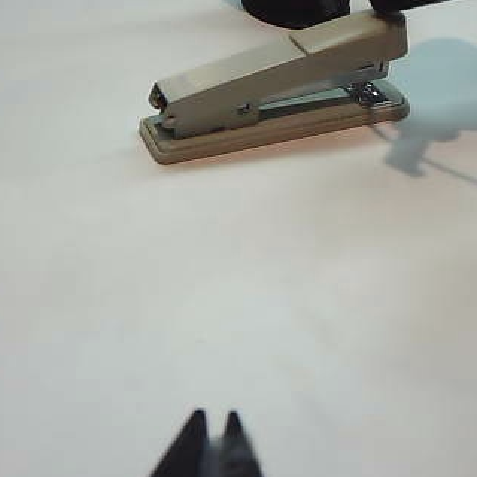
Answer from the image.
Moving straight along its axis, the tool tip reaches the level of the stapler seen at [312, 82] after 11 inches.
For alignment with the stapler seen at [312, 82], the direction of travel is right.
